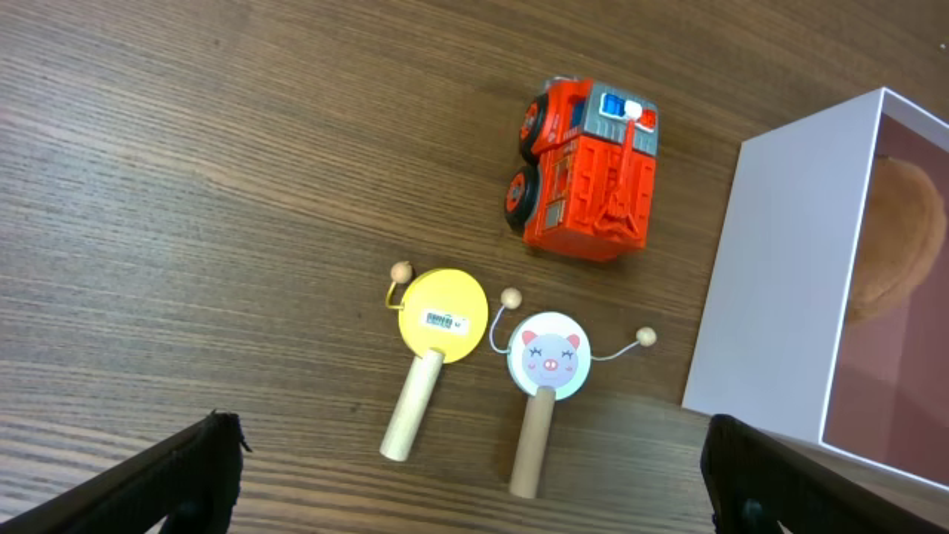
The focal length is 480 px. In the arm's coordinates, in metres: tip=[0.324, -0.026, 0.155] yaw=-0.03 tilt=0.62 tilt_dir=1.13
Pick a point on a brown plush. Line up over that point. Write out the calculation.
Brown plush: at (905, 215)
Where the gripper would land: (384, 361)
Offset right in the image ≈ 0.278 m
Offset up in the image ≈ 0.084 m
Image right, in the arm's axes = (cos(yaw), sin(yaw)) = (cos(-0.03), sin(-0.03)) = (1.000, -0.030)
Image up, in the arm's axes = (-sin(yaw), cos(yaw)) = (0.030, 1.000)
Move = offset right × image right + offset up × image up = 0.278 × (1.000, -0.030) + 0.084 × (0.030, 1.000) = (0.281, 0.076) m
New position = tip + move = (0.324, -0.026) + (0.281, 0.076) = (0.605, 0.050) m
Distance to move = √(0.281² + 0.076²) = 0.291 m
Lined up already (within 0.02 m)? 0.291 ≥ 0.02, so no
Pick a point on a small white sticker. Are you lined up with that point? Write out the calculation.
Small white sticker: at (439, 319)
Where the gripper would land: (384, 361)
Offset right in the image ≈ 0.026 m
Offset up in the image ≈ 0.023 m
Image right, in the arm's axes = (cos(yaw), sin(yaw)) = (cos(-0.03), sin(-0.03)) = (1.000, -0.030)
Image up, in the arm's axes = (-sin(yaw), cos(yaw)) = (0.030, 1.000)
Move = offset right × image right + offset up × image up = 0.026 × (1.000, -0.030) + 0.023 × (0.030, 1.000) = (0.027, 0.022) m
New position = tip + move = (0.324, -0.026) + (0.027, 0.022) = (0.351, -0.004) m
Distance to move = √(0.027² + 0.022²) = 0.035 m
Lined up (within 0.02 m)? 0.035 ≥ 0.02, so no
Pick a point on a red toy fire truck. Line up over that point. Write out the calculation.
Red toy fire truck: at (579, 200)
Where the gripper would land: (384, 361)
Offset right in the image ≈ 0.081 m
Offset up in the image ≈ 0.078 m
Image right, in the arm's axes = (cos(yaw), sin(yaw)) = (cos(-0.03), sin(-0.03)) = (1.000, -0.030)
Image up, in the arm's axes = (-sin(yaw), cos(yaw)) = (0.030, 1.000)
Move = offset right × image right + offset up × image up = 0.081 × (1.000, -0.030) + 0.078 × (0.030, 1.000) = (0.083, 0.076) m
New position = tip + move = (0.324, -0.026) + (0.083, 0.076) = (0.407, 0.050) m
Distance to move = √(0.083² + 0.076²) = 0.113 m
Lined up already (within 0.02 m)? 0.113 ≥ 0.02, so no
